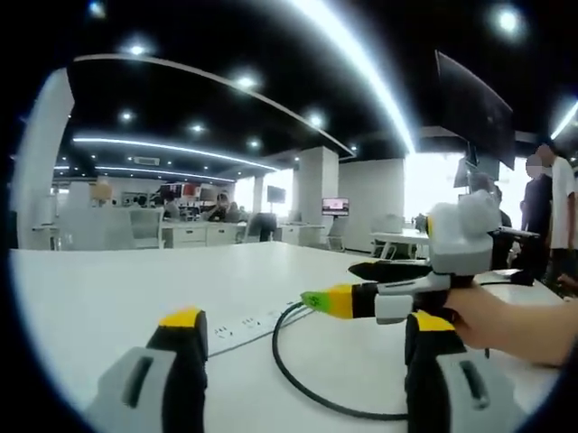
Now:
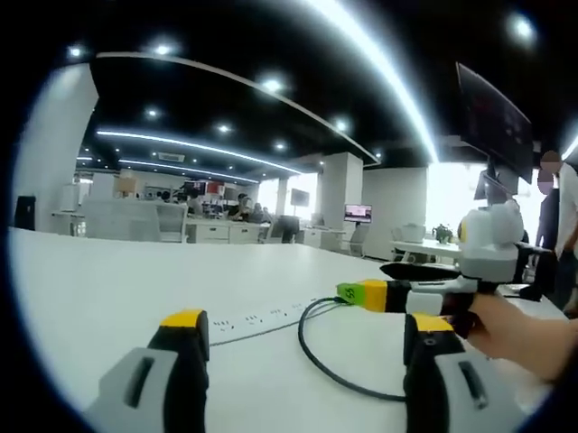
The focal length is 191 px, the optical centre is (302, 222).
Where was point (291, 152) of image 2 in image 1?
[266, 150]
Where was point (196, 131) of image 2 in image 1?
[171, 132]
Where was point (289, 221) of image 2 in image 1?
[266, 219]
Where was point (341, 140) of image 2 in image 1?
[316, 134]
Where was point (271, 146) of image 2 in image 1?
[246, 144]
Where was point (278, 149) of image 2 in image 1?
[253, 147]
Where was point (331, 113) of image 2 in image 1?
[306, 108]
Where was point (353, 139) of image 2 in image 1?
[328, 133]
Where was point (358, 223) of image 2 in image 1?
[335, 216]
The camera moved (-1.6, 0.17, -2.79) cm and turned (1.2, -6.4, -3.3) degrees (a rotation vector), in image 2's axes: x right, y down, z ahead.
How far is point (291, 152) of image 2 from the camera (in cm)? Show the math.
Same point in image 1: (266, 150)
Lens distortion: small
Without the rotation = (266, 150) rotated by (-1.2, 6.4, 3.3) degrees = (292, 154)
Parallax in y = 154 - 152 = 2 px, too small to triangulate
Depth by eye ≈ 515.2 cm
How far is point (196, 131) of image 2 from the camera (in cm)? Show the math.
Same point in image 1: (171, 132)
Lens distortion: too large to triangulate
Depth by eye ≈ 374.2 cm
